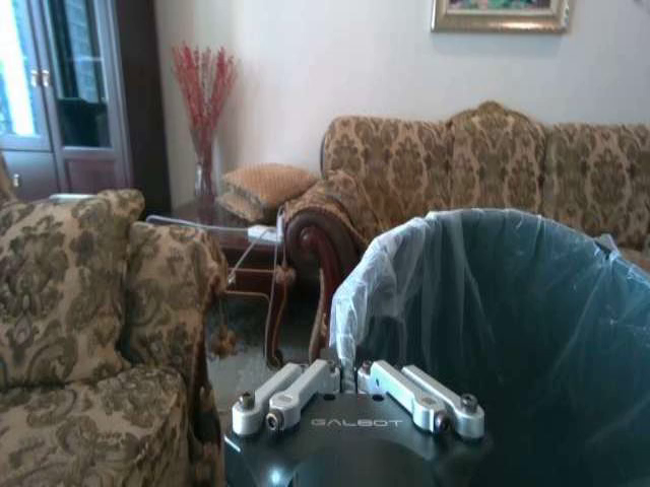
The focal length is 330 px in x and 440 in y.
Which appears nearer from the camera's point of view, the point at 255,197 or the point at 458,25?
the point at 255,197

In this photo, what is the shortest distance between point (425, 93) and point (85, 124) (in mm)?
2167

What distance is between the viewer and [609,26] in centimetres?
208.2

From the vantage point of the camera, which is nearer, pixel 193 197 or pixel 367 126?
pixel 367 126

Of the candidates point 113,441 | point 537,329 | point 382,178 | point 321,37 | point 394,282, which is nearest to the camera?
point 394,282

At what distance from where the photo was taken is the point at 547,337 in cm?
26.3

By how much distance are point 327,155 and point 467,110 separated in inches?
38.09

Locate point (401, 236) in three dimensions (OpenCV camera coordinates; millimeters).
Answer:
(53, -4, 248)

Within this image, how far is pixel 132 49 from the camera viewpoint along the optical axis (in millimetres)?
2019

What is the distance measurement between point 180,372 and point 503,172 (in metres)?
1.885

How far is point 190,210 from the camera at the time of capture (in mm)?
2086

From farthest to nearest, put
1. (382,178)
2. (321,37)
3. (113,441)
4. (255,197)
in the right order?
(321,37), (382,178), (255,197), (113,441)

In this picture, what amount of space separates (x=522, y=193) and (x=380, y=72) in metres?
1.063

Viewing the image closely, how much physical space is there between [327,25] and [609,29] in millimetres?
1781

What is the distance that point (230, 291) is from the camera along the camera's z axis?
5.262 feet

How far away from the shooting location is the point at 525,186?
6.451ft

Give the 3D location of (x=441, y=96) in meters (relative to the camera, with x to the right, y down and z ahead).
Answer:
(0.742, -0.737, 2.223)

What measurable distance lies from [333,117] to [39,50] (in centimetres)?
176.3

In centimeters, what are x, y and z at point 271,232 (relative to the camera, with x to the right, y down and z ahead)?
(-29.3, -3.8, 163.8)

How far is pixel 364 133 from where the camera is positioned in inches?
78.89

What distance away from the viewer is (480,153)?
1983 mm

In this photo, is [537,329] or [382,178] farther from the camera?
[382,178]

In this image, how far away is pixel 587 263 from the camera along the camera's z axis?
243 mm
